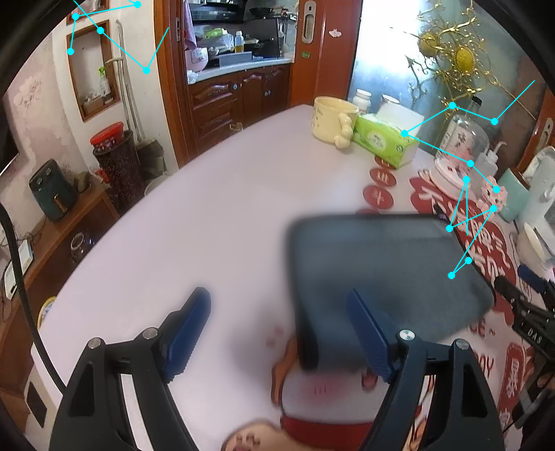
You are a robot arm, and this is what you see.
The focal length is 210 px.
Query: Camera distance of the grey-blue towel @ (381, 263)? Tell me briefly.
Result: It's roughly 22.7 centimetres from the lens.
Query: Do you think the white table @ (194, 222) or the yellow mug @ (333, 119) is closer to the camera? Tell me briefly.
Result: The white table is in front.
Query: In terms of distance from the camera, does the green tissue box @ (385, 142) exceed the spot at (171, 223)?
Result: Yes.
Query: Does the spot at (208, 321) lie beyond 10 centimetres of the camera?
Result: Yes.
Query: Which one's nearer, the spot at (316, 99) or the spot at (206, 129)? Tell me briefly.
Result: Looks like the spot at (316, 99).
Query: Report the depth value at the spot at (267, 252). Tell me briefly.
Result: It's about 24.1 centimetres away.
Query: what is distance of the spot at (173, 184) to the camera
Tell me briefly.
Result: Approximately 30.8 centimetres.
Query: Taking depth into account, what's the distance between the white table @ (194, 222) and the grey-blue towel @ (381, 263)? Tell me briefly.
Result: Approximately 23.7 centimetres.
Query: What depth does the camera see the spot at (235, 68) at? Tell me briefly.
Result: Estimated at 108.3 centimetres.
